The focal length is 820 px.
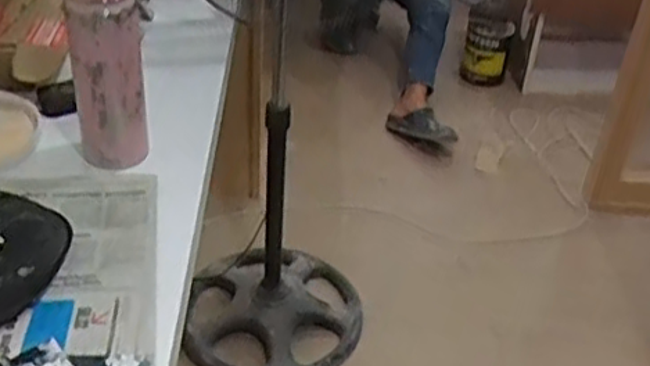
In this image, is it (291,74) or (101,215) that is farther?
(291,74)

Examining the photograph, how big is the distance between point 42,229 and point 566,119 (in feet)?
6.691

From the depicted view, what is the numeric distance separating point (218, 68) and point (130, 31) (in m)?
0.291

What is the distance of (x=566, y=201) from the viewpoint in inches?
92.91

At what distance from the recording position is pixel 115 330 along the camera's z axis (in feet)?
2.612

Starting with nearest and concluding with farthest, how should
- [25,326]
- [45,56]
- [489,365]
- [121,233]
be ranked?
[25,326] < [121,233] < [45,56] < [489,365]

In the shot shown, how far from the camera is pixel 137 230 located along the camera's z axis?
0.930m

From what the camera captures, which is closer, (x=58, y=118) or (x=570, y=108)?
(x=58, y=118)

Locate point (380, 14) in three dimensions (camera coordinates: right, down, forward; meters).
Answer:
(0.171, -0.519, 2.495)

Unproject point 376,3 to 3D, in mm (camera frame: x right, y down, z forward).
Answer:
(154, -538, 2424)

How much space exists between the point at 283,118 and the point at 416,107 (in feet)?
2.972

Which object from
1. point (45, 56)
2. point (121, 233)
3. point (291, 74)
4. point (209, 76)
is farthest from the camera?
point (291, 74)

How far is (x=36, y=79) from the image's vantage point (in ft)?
3.567

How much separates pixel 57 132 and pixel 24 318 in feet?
1.060

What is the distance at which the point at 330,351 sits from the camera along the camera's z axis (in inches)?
70.05

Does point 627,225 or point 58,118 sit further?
point 627,225

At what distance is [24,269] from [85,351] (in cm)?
10.8

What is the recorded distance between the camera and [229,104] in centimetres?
191.9

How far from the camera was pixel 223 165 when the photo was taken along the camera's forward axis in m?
2.070

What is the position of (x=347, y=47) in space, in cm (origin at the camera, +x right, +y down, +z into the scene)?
(6.8, -41.1, 246.8)

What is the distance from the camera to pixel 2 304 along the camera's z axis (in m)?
0.807

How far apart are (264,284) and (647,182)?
1.247 m

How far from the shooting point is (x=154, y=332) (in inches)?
31.67
